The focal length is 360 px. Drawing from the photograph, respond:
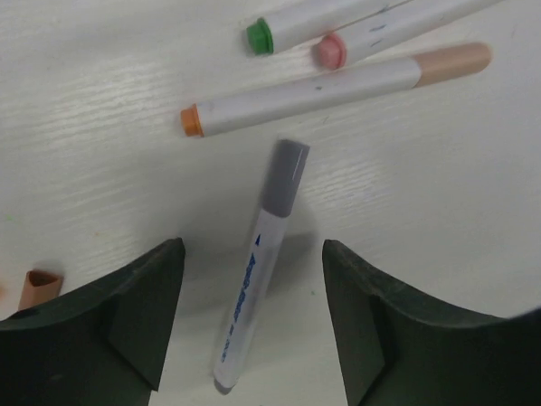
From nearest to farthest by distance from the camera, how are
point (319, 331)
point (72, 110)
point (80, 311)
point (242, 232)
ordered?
point (80, 311), point (72, 110), point (242, 232), point (319, 331)

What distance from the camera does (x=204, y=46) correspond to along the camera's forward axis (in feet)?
0.423

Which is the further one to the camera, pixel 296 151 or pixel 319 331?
pixel 319 331

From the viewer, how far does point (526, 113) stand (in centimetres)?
15.8

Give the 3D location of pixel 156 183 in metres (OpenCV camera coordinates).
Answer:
(-0.046, -0.008, 0.140)

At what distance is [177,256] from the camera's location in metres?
0.140

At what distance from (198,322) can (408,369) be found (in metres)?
0.118

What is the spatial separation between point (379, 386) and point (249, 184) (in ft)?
0.296

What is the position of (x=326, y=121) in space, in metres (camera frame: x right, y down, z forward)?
(0.023, -0.033, 0.144)

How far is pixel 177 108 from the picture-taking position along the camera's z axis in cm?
13.4

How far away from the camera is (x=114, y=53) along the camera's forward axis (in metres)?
0.125

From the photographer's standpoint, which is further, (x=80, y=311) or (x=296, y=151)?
(x=296, y=151)

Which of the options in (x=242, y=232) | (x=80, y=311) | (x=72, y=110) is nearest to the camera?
(x=80, y=311)

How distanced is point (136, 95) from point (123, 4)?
0.030 m

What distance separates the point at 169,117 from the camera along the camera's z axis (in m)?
0.134

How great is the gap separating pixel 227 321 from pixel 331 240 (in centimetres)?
6.3

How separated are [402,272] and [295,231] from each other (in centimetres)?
5.9

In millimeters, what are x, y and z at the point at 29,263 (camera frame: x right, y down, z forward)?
(-98, 25, 142)

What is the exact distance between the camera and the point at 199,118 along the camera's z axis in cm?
12.8

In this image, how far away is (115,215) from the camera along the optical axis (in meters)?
0.142

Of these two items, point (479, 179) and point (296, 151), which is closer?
point (296, 151)

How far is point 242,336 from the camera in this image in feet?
0.543

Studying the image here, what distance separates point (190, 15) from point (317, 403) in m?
0.194
